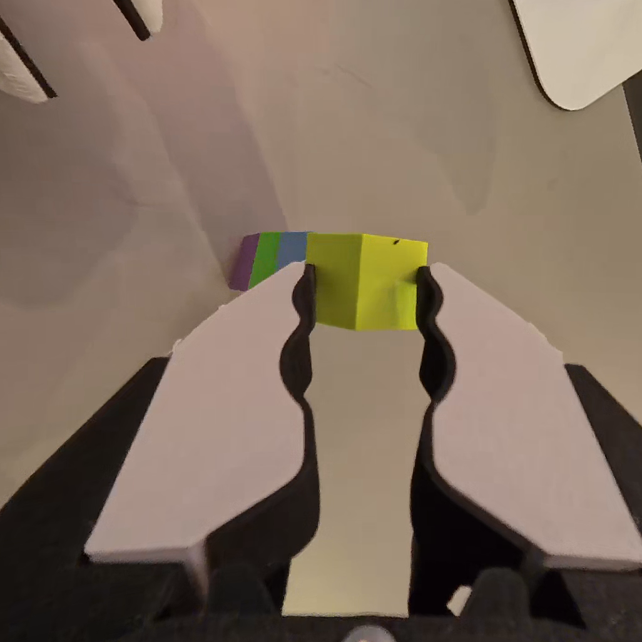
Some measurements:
farther from camera (the point at <17, 214> vs the point at <97, 574>) = The point at <17, 214>.
the point at <274, 3> range from camera = 8.5 inches.
far object the point at <45, 273> vs the point at <576, 567> = The point at <45, 273>.
the point at <301, 373> observed depth = 4.2 inches.
